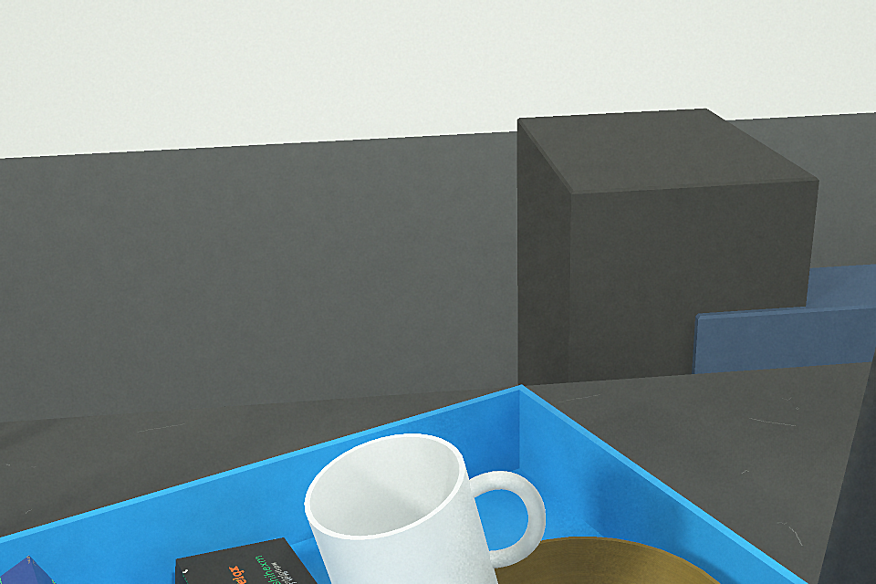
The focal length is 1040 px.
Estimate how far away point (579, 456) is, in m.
0.77
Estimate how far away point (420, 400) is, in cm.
97.5
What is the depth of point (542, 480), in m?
0.82
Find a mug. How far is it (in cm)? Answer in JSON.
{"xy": [399, 498], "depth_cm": 62.6}
